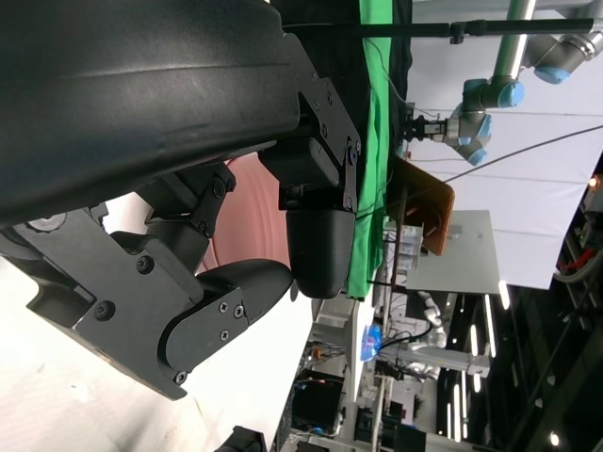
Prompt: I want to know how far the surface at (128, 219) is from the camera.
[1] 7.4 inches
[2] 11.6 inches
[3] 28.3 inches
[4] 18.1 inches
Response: 2

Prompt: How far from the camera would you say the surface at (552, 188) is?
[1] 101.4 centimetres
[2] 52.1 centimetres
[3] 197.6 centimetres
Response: 3

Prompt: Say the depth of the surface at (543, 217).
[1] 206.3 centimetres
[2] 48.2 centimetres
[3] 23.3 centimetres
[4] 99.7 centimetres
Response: 1

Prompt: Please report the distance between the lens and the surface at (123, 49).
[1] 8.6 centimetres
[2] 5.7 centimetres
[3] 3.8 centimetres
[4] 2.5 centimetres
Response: 2

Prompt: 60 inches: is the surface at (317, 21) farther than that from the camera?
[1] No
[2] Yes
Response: 1

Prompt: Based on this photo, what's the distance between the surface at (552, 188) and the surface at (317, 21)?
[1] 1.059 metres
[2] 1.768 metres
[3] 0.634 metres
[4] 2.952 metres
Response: 2

